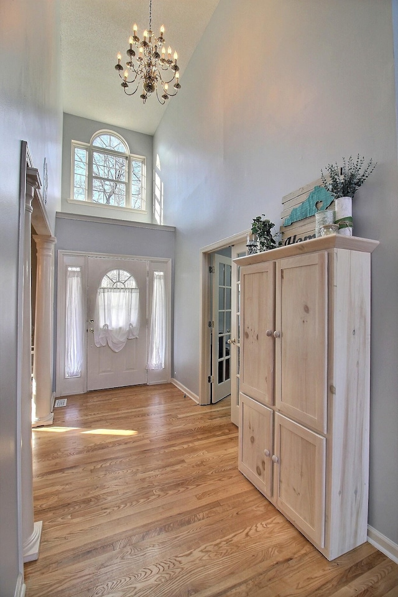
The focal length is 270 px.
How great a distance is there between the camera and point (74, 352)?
4.21m

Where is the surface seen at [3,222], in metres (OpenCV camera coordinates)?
(-0.77, -0.30, 1.07)

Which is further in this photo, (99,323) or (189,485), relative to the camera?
(99,323)

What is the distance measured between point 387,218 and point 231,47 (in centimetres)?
302

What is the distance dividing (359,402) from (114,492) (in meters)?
1.81

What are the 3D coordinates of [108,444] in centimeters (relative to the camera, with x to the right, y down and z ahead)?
(-89, 145, 270)

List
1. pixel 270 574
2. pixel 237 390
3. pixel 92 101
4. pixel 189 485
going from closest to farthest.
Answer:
pixel 270 574
pixel 189 485
pixel 237 390
pixel 92 101

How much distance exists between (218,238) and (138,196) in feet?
12.4

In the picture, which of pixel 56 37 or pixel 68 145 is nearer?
pixel 56 37

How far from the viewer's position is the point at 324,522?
4.80 ft

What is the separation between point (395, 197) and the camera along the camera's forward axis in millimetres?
1520

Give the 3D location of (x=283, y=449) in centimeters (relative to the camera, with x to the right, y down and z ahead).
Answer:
(55, 98, 177)

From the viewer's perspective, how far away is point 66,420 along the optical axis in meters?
3.30

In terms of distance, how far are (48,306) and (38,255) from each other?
2.05 ft

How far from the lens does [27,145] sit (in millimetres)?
1489

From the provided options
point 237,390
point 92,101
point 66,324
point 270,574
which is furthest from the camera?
point 92,101

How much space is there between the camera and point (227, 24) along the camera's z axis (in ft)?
10.8

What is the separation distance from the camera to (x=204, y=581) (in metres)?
1.37

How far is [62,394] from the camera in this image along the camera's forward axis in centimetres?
414

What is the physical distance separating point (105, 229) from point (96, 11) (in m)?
2.83

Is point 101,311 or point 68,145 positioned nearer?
point 101,311

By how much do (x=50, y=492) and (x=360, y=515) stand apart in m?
2.08

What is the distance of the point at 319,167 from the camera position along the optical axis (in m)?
2.01
